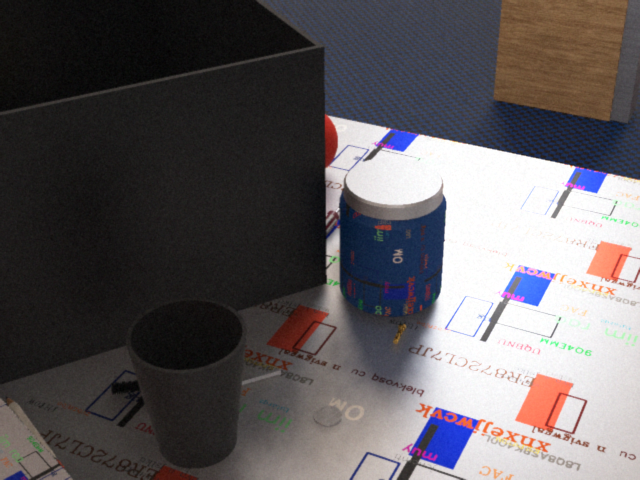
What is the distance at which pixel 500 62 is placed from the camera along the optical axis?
293.7 centimetres

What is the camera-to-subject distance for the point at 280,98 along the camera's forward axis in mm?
785

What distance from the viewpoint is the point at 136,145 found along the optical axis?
747mm

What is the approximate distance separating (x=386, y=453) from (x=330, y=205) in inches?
13.40

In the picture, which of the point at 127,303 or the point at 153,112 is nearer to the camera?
the point at 153,112

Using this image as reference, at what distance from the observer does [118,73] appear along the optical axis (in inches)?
45.09

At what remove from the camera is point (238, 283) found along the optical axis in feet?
2.802

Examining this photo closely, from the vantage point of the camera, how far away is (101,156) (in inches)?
29.06

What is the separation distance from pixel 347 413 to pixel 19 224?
27.4 cm

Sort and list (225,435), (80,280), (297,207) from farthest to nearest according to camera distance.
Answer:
(297,207)
(80,280)
(225,435)

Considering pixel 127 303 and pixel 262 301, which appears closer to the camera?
pixel 127 303

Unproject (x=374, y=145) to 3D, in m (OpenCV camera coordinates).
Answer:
(0.059, -0.102, 1.114)

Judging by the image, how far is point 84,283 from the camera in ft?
2.572

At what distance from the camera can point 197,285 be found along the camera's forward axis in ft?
2.740

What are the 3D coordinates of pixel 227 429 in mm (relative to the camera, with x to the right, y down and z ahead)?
(-63, 130, 707)

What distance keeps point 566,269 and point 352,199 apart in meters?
0.224

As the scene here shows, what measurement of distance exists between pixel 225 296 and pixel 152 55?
0.407 metres
